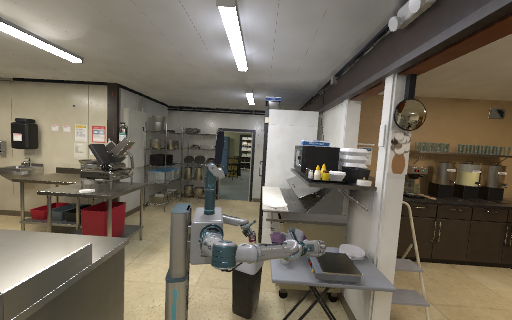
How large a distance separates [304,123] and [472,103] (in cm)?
274.5

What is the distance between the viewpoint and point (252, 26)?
1610mm

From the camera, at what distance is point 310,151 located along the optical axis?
6.610 ft

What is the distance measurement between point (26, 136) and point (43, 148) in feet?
0.939

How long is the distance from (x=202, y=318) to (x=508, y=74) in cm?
396.5

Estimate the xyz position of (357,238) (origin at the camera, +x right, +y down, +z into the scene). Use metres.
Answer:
(0.891, 0.689, 1.818)

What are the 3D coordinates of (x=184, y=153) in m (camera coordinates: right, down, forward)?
(-1.915, -0.174, 5.546)

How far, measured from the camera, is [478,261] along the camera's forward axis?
2835 mm

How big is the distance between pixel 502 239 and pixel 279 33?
3.949 metres

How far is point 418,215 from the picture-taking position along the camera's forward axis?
2818mm

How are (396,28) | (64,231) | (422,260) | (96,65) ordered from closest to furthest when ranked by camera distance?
1. (396,28)
2. (96,65)
3. (422,260)
4. (64,231)

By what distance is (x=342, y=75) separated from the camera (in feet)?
7.587

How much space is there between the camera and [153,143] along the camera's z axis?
433.9 cm

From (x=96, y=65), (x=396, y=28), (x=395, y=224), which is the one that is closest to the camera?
(x=396, y=28)

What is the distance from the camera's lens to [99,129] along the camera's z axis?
3589 mm

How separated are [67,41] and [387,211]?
10.650 ft

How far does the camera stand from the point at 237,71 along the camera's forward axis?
2.626 metres

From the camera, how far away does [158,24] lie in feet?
5.436

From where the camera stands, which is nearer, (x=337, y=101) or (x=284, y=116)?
(x=337, y=101)

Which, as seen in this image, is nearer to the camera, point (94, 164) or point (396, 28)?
point (396, 28)

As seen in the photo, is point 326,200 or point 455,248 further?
point 455,248

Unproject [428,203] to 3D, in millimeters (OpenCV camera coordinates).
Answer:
(2310, 582, 2772)

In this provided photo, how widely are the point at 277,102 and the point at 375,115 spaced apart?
1.619m
